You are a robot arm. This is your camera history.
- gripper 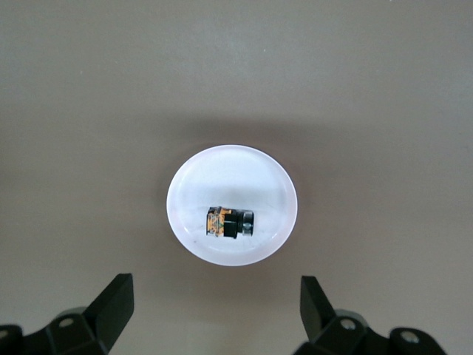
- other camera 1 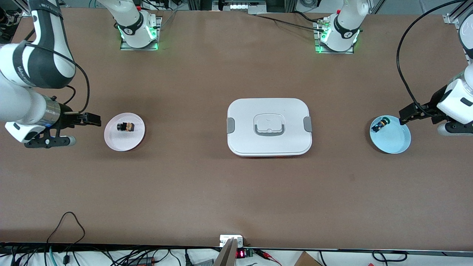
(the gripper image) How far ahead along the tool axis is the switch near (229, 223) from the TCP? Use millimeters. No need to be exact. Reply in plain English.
Moving straight along its axis, the tool tip reaches the level of the switch near (229, 223) after 231 millimetres.

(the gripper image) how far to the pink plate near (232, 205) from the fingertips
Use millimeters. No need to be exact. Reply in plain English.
The pink plate near (232, 205) lies roughly 258 millimetres from the fingertips.

